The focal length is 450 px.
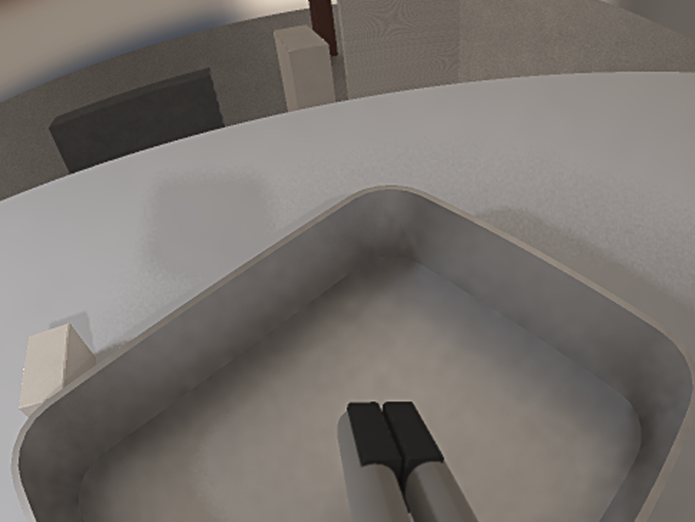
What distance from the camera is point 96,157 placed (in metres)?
1.595

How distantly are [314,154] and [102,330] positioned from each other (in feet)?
0.649

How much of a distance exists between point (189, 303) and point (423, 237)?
0.117 m

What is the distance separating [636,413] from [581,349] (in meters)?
0.040

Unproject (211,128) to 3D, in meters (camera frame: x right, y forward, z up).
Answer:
(-0.531, 1.687, 0.533)

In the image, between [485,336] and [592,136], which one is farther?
[592,136]

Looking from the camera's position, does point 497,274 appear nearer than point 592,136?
Yes

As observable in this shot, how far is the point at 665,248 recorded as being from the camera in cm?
23.7

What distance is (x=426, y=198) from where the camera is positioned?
0.206 meters

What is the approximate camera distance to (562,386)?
0.579ft

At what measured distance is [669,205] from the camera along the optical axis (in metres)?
0.267

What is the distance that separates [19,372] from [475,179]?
0.309 metres

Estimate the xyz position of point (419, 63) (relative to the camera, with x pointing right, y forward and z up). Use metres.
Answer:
(0.265, 1.499, 0.700)

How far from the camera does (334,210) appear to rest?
0.670ft

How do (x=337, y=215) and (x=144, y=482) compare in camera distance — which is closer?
(x=144, y=482)

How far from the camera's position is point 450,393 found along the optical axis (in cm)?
18.0

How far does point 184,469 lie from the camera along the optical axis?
0.525 ft
